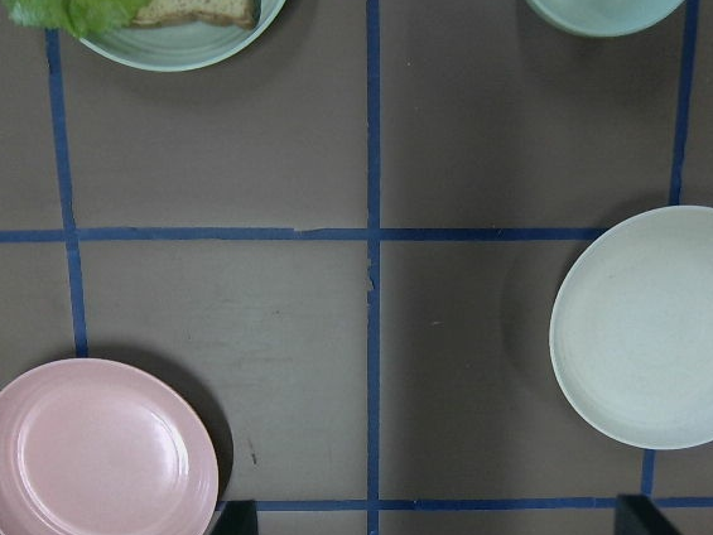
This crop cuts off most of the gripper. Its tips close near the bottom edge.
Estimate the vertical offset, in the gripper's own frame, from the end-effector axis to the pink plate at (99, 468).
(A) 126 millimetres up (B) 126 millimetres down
B
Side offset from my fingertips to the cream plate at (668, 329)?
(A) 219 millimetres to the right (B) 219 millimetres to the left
A
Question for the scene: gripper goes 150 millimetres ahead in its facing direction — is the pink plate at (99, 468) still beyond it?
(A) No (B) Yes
B
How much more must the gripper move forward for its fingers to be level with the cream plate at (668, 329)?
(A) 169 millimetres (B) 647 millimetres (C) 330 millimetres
C
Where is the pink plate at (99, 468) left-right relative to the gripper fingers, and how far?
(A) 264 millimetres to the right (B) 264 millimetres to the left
B
